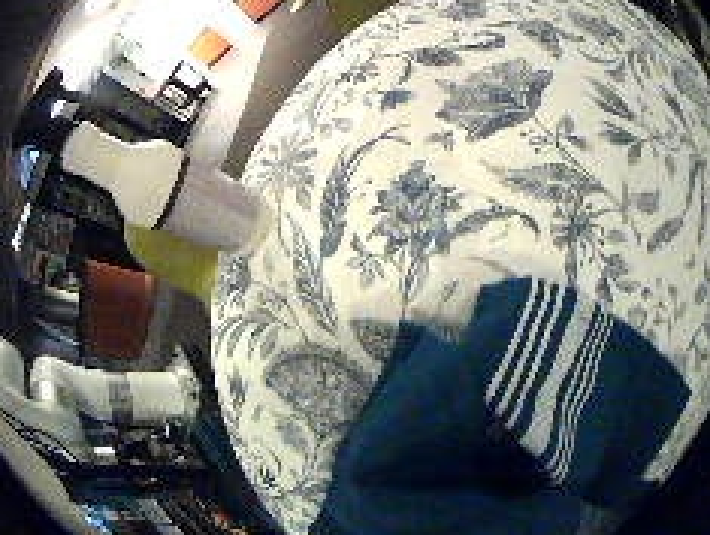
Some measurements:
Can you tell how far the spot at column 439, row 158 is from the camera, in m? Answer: From the lens, the spot at column 439, row 158 is about 0.166 m away.
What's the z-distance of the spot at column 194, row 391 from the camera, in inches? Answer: From the viewpoint of this photo, the spot at column 194, row 391 is 13.8 in away.
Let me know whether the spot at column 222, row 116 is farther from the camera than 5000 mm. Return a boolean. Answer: false
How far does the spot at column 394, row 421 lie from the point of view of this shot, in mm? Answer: The depth of the spot at column 394, row 421 is 98 mm.
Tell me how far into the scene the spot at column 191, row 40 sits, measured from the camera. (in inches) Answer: The camera is separated from the spot at column 191, row 40 by 82.7 in.
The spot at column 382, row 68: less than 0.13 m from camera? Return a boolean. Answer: false
